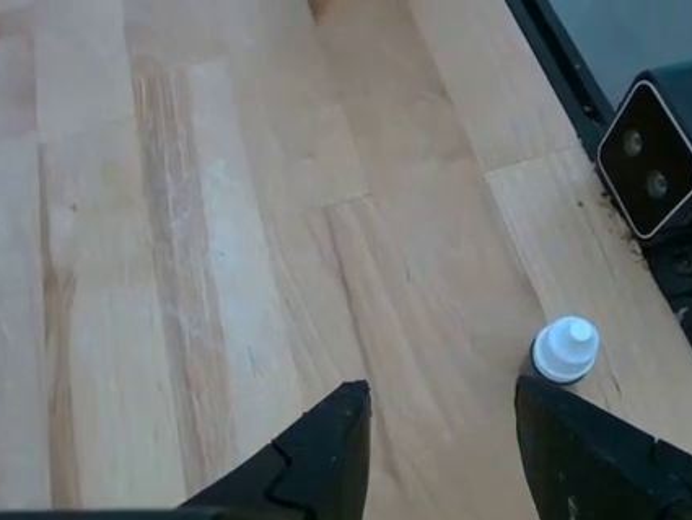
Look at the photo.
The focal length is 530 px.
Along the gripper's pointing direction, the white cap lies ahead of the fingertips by four centimetres.
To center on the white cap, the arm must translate right.
